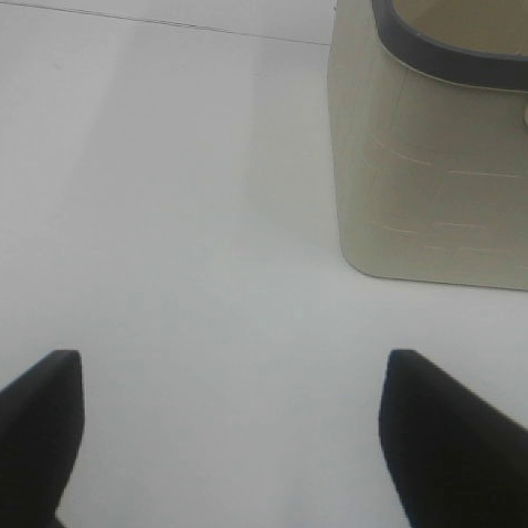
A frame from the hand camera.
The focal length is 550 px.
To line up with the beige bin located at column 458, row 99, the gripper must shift right.
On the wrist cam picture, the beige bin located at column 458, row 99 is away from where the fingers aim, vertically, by 0.038 metres up.
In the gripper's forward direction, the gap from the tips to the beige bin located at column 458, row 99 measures 0.213 metres.
